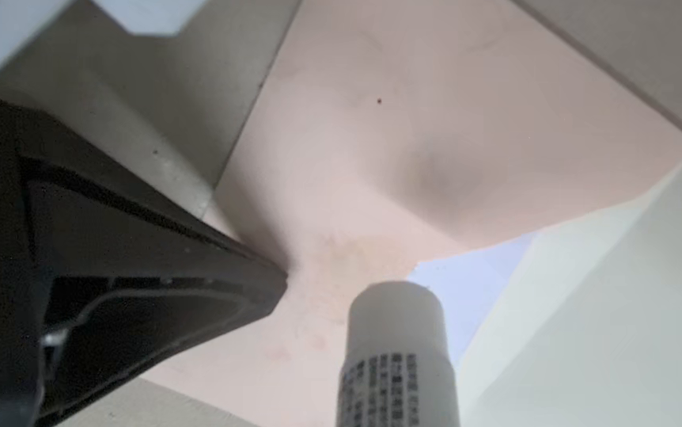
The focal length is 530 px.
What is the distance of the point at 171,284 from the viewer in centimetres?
13.3

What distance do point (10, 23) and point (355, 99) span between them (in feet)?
0.285

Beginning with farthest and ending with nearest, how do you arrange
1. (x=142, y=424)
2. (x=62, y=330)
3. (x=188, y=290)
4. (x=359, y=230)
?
1. (x=142, y=424)
2. (x=359, y=230)
3. (x=188, y=290)
4. (x=62, y=330)

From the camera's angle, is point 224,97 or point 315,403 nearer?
point 224,97

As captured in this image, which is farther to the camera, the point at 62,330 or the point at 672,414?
the point at 672,414

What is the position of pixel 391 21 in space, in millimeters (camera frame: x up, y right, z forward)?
(46, 14, 140)

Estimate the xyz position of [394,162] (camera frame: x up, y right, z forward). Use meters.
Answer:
(0.013, 0.016, 0.154)

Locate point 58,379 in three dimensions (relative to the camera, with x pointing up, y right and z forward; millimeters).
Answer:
(-39, -69, 140)

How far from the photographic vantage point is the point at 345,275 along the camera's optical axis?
0.559ft

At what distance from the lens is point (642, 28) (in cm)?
13.3

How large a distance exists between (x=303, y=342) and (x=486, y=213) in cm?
7.4

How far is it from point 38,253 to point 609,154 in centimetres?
13.9

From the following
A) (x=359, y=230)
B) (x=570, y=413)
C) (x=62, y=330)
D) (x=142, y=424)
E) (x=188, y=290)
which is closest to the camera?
(x=62, y=330)

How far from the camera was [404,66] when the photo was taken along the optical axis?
0.144 metres

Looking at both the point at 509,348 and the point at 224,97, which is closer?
the point at 224,97

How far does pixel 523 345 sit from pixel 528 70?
86 mm

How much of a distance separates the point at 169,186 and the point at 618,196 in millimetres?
133

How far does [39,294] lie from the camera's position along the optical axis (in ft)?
0.334

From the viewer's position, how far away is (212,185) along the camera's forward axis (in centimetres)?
16.6

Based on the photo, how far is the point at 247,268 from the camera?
0.153 m

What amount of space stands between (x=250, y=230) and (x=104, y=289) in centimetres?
5.8

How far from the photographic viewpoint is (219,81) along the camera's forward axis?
15.3cm

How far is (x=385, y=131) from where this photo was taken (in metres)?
0.151
